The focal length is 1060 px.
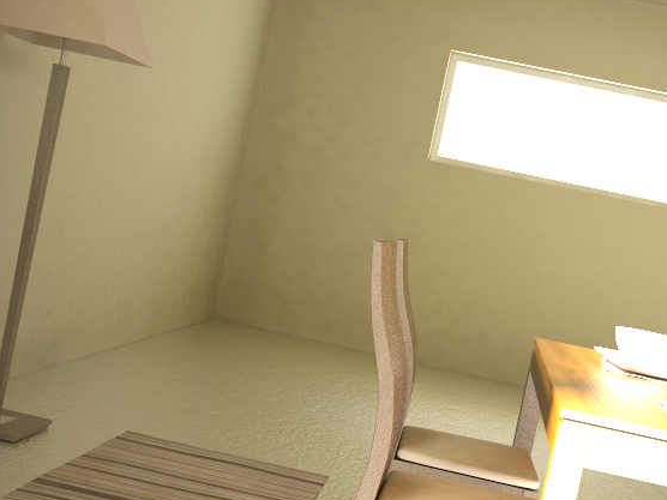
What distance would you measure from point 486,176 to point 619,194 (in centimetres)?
102

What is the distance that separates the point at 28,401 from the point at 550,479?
3.09 meters

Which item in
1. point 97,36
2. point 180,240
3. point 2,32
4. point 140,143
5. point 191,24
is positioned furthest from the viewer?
point 180,240

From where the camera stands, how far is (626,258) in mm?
7807

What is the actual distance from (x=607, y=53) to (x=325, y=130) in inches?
86.2

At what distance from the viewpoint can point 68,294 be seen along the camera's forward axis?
17.6 feet

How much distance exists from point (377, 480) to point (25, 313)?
305 centimetres

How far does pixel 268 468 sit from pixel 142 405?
93 centimetres

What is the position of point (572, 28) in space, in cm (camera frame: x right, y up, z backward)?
(178, 165, -784)

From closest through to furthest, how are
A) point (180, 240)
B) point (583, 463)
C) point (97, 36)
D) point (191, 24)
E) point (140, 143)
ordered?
point (583, 463) < point (97, 36) < point (140, 143) < point (191, 24) < point (180, 240)

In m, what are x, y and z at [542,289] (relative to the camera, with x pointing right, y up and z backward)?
(1.57, -0.30, -7.90)

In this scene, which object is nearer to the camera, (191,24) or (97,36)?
(97,36)

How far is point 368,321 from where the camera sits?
811 centimetres

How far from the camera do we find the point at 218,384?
5.73 metres

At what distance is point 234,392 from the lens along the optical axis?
18.3ft

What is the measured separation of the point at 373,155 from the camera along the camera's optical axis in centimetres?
809

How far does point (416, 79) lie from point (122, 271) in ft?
9.92

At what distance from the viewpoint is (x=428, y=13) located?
26.3 feet

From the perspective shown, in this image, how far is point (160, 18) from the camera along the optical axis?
228 inches

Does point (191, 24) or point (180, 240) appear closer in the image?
point (191, 24)

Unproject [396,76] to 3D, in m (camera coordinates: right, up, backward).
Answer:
(0.48, 1.31, -8.05)

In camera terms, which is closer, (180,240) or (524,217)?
(180,240)

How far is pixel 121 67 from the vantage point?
5412 millimetres
